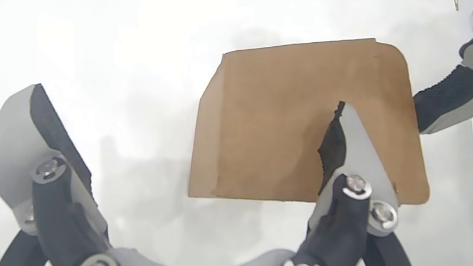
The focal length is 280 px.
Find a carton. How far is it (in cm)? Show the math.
Pixel: (275, 108)
Edge pixels: (309, 201), (312, 43)
Span in pixels = √((312 - 309)² + (201 - 43)²) = 158 px
Physical span ≈ 8.2 cm
Distance from the camera = focal length · physical span / span in pixels = 280 · 8.2 / 158 = 14.5 cm
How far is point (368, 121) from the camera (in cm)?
12.8
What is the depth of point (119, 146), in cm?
20.8
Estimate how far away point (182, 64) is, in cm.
24.3
